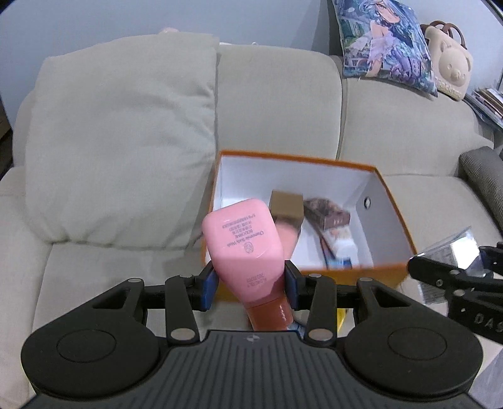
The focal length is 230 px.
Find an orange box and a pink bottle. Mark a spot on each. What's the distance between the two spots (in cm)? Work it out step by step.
Orange box: at (243, 175), depth: about 40.7 cm
Pink bottle: at (241, 238), depth: about 12.7 cm
Difference in the image plane: about 7.8 cm
Depth difference = 40.7 - 12.7 = 28.0 cm
Total distance = sqrt(difference in the image plane^2 + depth difference^2) = sqrt(7.8^2 + 28.0^2) = 29.1 cm
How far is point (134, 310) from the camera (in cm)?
6.9
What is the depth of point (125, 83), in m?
0.308
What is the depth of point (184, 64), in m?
0.341
